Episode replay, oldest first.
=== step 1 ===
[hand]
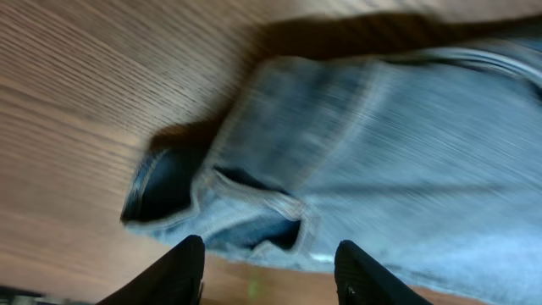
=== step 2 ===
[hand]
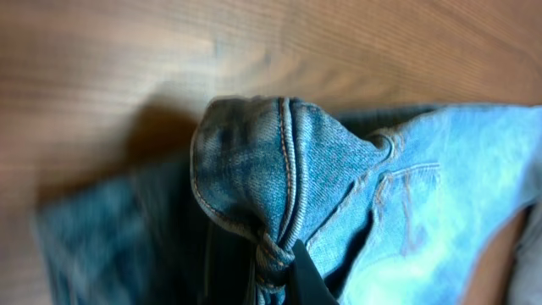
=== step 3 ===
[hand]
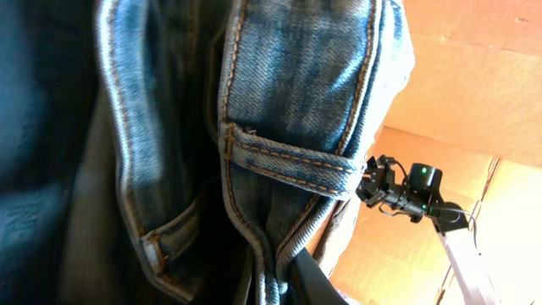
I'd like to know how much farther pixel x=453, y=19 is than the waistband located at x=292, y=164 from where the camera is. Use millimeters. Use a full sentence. Pixel x=453, y=19 is more remote from the camera than the waistband located at x=292, y=164 by 523mm.
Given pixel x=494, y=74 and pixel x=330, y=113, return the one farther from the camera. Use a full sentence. From the camera's viewpoint, the farther of pixel x=494, y=74 and pixel x=330, y=113 is pixel x=494, y=74.
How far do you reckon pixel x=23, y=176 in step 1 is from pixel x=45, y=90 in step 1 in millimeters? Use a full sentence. distance from pixel x=23, y=176 in step 1 to pixel x=45, y=90 in step 1 is roughly 84mm
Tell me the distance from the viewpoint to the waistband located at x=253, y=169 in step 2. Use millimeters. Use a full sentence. The estimated depth of the waistband located at x=253, y=169 in step 2 from the camera is 92mm.
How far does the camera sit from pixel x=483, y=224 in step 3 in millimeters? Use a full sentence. Pixel x=483, y=224 in step 3 is at a depth of 1116mm.
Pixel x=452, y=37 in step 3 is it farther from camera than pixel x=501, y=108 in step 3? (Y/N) N.
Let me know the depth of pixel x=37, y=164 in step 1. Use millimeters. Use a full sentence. Pixel x=37, y=164 in step 1 appears at a camera distance of 192mm.
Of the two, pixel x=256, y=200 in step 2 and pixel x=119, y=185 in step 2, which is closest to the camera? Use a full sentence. When pixel x=256, y=200 in step 2 and pixel x=119, y=185 in step 2 are compared by distance to the camera, the closer is pixel x=256, y=200 in step 2.
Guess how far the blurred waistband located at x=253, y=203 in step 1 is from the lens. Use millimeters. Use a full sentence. In camera coordinates, the blurred waistband located at x=253, y=203 in step 1 has a depth of 142mm.
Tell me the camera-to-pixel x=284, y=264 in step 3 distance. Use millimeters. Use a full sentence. Looking through the camera, pixel x=284, y=264 in step 3 is about 71mm away.
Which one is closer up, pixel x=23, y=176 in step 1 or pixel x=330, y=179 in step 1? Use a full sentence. Between pixel x=23, y=176 in step 1 and pixel x=330, y=179 in step 1, the one that comes first in depth is pixel x=330, y=179 in step 1.
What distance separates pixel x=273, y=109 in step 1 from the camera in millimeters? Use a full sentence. Looking through the camera, pixel x=273, y=109 in step 1 is about 117mm away.
